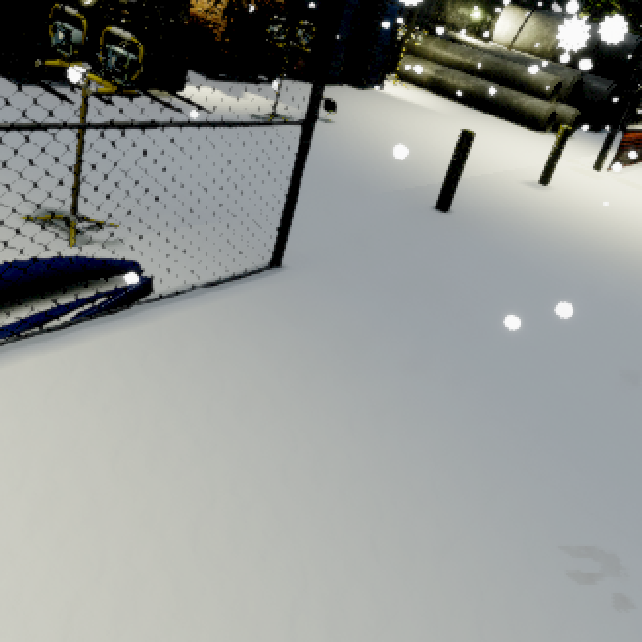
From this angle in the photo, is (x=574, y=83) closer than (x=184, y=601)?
No

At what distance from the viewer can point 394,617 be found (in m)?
3.06

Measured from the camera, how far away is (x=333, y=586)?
311 centimetres

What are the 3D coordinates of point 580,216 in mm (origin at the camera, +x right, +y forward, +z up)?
(4517, 10432, 1848)

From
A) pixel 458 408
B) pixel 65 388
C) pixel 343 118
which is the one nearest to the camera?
pixel 65 388

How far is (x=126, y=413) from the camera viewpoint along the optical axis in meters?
3.76

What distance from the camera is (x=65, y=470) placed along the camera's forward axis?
10.9 ft

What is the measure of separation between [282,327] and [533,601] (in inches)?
101

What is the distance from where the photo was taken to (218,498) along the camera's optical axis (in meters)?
3.39

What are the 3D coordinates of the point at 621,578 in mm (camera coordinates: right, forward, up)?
(1686, 3563, -1410)

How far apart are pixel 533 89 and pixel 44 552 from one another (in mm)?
19920

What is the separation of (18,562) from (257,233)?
408cm

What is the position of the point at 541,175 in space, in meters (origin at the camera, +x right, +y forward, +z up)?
(4.37, 11.85, 2.92)

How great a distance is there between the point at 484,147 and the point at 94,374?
1260 cm

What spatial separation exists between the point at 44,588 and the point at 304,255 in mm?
3986

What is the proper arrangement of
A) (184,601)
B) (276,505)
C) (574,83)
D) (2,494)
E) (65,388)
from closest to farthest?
(184,601), (2,494), (276,505), (65,388), (574,83)

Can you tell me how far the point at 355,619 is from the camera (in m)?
3.00

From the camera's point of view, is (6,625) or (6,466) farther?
(6,466)

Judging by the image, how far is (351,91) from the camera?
659 inches

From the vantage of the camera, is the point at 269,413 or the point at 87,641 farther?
the point at 269,413

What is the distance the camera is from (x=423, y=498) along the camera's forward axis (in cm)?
374

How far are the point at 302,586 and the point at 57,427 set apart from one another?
156cm

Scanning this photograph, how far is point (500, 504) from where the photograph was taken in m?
3.85
